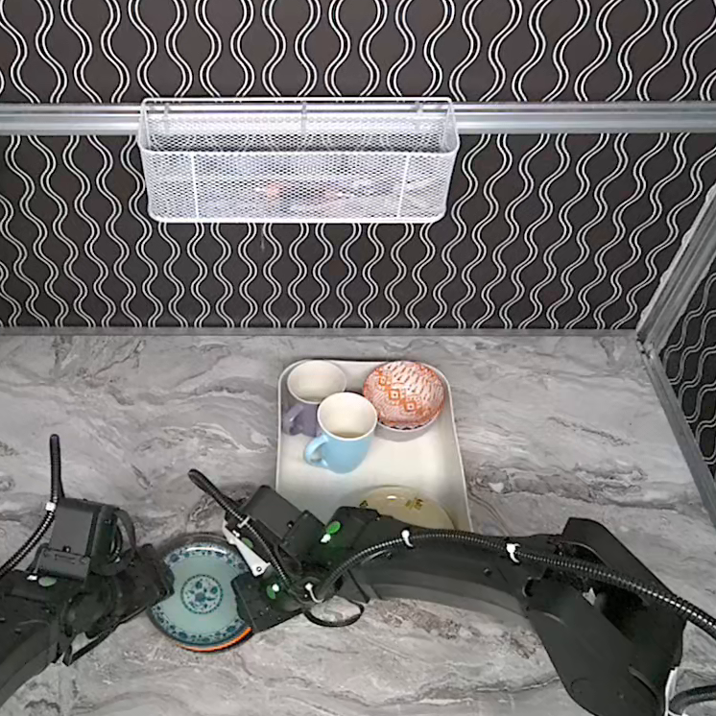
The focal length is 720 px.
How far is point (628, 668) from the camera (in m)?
0.492
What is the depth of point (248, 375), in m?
1.162
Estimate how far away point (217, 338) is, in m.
1.230
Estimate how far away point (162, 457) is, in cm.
106.6
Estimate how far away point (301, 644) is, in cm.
89.2
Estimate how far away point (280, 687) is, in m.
0.862
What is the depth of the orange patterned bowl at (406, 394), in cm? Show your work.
Opposite edges: (367, 394), (444, 394)
Actual size ≈ 11.4 cm
Size in pixels = 444 − 367 = 77 px
Distance from the camera = focal length × actual size ÷ size in pixels = 720 × 11.4 ÷ 77 = 106.6 cm
